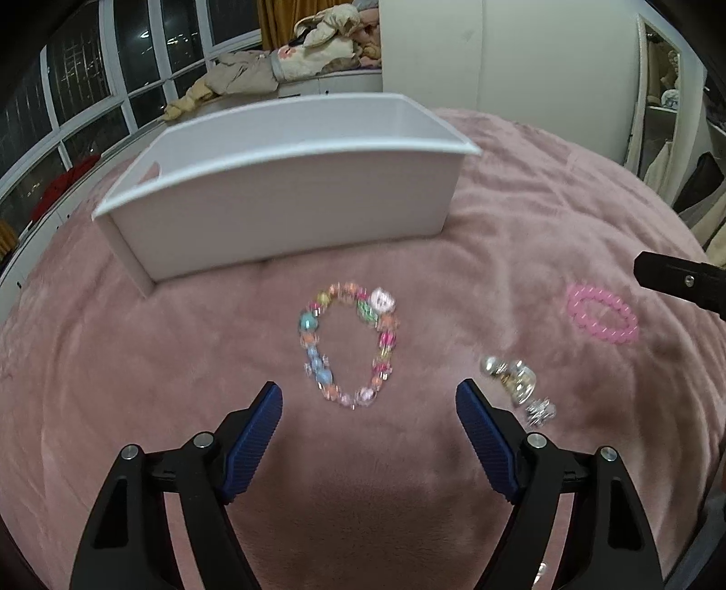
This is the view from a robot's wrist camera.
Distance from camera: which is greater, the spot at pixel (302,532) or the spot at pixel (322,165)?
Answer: The spot at pixel (322,165), by depth.
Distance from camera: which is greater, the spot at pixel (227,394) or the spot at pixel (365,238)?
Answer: The spot at pixel (365,238), by depth.
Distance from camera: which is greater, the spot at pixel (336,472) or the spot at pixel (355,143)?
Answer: The spot at pixel (355,143), by depth.
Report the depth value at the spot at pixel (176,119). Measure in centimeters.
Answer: The spot at pixel (176,119) sits about 119.8 cm away.
